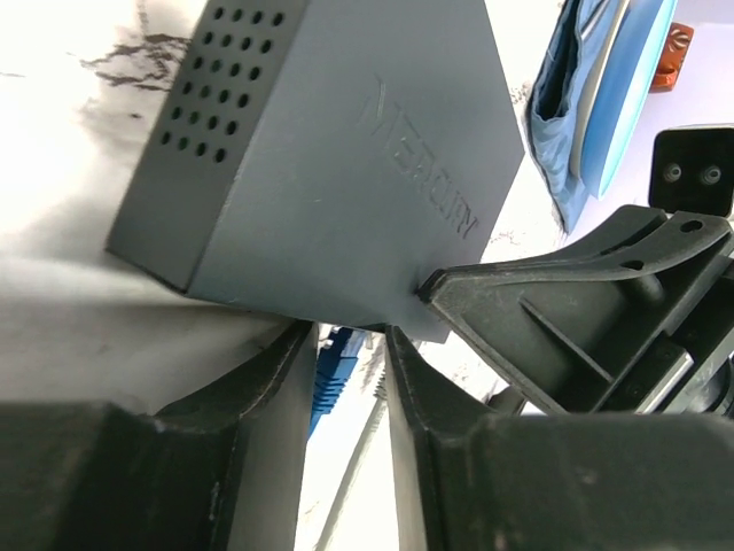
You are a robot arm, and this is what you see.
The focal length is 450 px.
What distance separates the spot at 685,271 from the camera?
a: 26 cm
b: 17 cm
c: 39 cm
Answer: b
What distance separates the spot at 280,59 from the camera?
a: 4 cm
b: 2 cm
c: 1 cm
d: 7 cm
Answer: d
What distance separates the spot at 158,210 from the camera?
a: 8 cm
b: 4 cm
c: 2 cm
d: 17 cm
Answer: a
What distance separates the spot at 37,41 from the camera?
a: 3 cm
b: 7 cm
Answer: b
